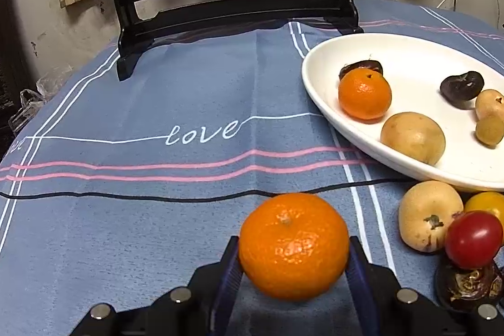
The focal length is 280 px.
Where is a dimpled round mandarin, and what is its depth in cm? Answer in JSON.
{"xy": [293, 245], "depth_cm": 9.5}
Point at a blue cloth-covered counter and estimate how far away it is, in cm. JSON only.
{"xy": [111, 246], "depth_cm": 14.0}
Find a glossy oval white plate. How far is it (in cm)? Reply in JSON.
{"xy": [429, 64], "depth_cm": 29.4}
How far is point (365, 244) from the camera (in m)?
0.153
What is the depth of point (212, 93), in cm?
26.3
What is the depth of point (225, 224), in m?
0.156
